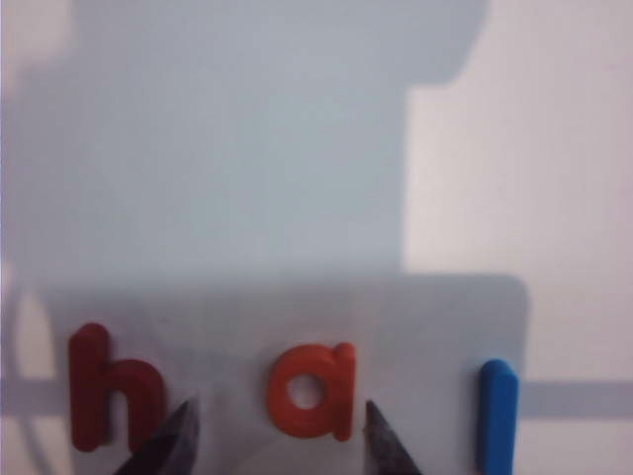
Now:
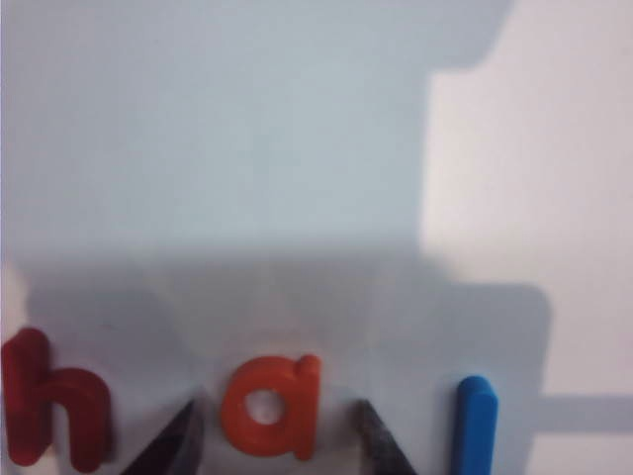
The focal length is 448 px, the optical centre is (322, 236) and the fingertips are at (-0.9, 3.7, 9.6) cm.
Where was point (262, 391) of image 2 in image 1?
[302, 376]
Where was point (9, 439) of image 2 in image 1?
[73, 425]
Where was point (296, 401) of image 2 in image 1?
[333, 385]
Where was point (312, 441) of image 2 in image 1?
[349, 422]
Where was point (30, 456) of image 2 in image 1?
[91, 441]
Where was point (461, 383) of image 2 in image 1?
[483, 367]
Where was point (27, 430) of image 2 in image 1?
[89, 417]
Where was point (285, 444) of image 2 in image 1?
[324, 426]
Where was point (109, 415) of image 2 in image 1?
[163, 401]
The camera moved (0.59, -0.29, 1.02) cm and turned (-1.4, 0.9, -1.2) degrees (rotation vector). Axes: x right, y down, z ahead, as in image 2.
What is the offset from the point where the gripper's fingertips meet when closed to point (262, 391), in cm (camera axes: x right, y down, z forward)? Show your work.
Same point in image 1: (302, 376)
Lens distortion: small
With the camera's turn undone = (302, 376) rotated by (1.4, -0.9, 1.2) degrees = (292, 364)
Parallax in x = 292 - 262 = 30 px
Pixels from centre = 292 - 322 = -30 px
Depth = (focal length * move right - pixels from centre * move ahead) / parallax = (448 * 0.59 - (-30) * 1.02) / 30 = (264.32 - (-30.6)) / 30 = 294.92 / 30 = 9.8 cm
Right of the camera = (x - centre x) * depth / focal length = (262 - 322) * 9.8 / 448 = -1.3 cm
Down from the camera = (y - centre y) * depth / focal length = (391 - 236) * 9.8 / 448 = 3.4 cm
From the fingertips = (right, down, depth) - fingertips = (-1.3, 3.4, 9.8) - (-0.9, 3.7, 9.6) = (-0.4, -0.3, 0.2) cm
If I closed now, would that point be between the fingertips? yes
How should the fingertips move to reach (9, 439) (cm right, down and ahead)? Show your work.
Same point in image 1: (73, 425)
Lens distortion: small
With the camera's turn undone = (73, 425) rotated by (1.4, -0.9, 1.2) degrees = (62, 409)
Parallax in x = 62 - 9 = 53 px
Pixels from centre = 62 - 322 = -260 px
Depth = (focal length * move right - pixels from centre * move ahead) / parallax = (448 * 0.59 - (-260) * 1.02) / 53 = (264.32 - (-265.2)) / 53 = 529.52 / 53 = 10.0 cm
Right of the camera = (x - centre x) * depth / focal length = (9 - 322) * 10.0 / 448 = -7.0 cm
Down from the camera = (y - centre y) * depth / focal length = (439 - 236) * 10.0 / 448 = 4.5 cm
From the fingertips = (right, down, depth) - fingertips = (-7.0, 4.5, 10.0) - (-0.9, 3.7, 9.6) = (-6.1, 0.8, 0.4) cm
If I closed now, would that point be between the fingertips? no
